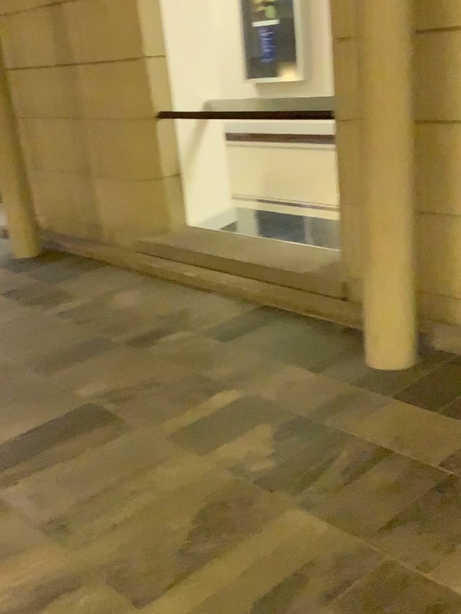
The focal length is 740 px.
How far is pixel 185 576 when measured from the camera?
6.77 feet

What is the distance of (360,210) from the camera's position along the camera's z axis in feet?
10.3

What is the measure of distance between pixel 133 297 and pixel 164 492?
2.11 metres

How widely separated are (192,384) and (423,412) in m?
0.98

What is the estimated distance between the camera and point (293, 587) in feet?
6.51

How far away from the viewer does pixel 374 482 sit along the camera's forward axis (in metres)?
2.40

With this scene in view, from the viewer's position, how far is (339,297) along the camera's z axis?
3878mm

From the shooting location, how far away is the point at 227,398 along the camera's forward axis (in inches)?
121

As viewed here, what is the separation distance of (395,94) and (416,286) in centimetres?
105

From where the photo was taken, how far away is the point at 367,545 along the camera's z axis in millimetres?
2116

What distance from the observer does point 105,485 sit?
2.53 metres

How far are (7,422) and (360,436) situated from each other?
56.6 inches

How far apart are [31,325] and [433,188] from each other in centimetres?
225

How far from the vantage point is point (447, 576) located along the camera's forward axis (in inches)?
77.4

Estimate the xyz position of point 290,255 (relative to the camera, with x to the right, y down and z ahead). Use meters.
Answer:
(0.35, -0.30, 4.39)

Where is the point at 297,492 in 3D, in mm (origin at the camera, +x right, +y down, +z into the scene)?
(214, 597, 2393)

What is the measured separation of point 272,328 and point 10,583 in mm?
1976

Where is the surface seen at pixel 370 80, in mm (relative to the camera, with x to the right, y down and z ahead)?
(517, -835, 2762)
